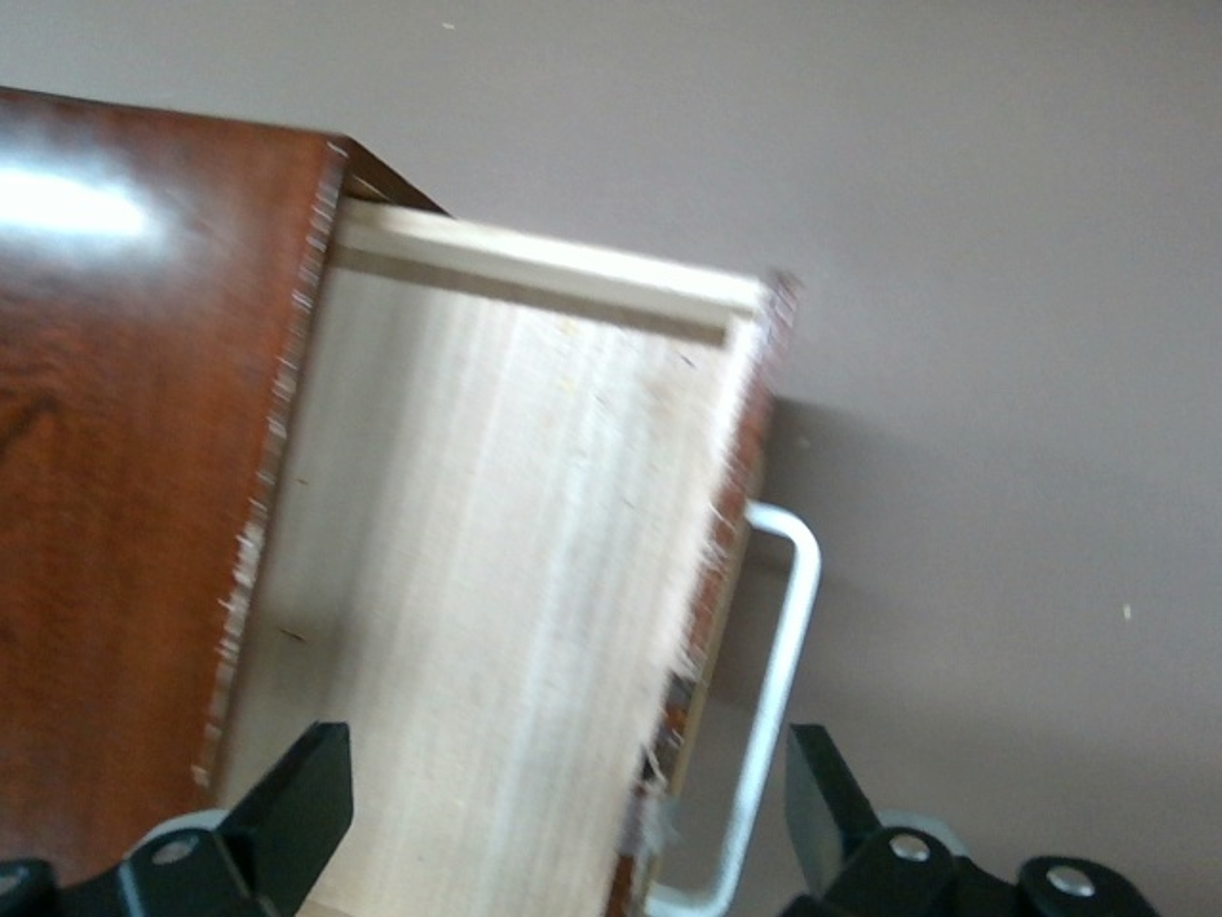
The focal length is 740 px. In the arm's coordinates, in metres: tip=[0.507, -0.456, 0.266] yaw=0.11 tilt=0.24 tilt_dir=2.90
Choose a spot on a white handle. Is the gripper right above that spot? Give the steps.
White handle: pixel (791, 526)
Spot straight below the gripper: (663, 626)
Error right in the picture ~ 0.048 m
Error up in the picture ~ 0.038 m
Picture right, in the arm's axes = (cos(yaw), sin(yaw)) = (cos(0.11), sin(0.11)) = (0.994, 0.110)
Picture up, in the arm's axes = (-sin(yaw), cos(yaw)) = (-0.110, 0.994)
Move = error right * picture right + error up * picture up = 0.048 * (0.994, 0.110) + 0.038 * (-0.110, 0.994) = (0.044, 0.043) m
New position = tip + move = (0.507, -0.456) + (0.044, 0.043) = (0.551, -0.413) m
Distance to move = sqrt(0.044**2 + 0.043**2) = 0.062 m
Lined up (within 0.02 m)? 0.062 >= 0.02, so no
